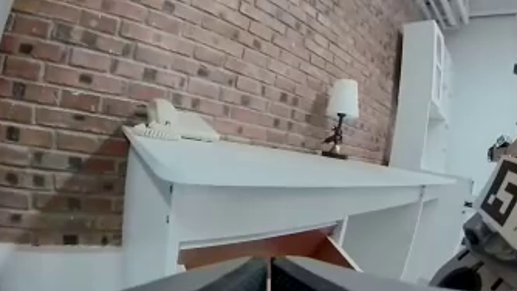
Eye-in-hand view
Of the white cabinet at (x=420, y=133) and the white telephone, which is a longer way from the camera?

white cabinet

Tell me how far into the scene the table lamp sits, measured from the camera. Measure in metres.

1.043

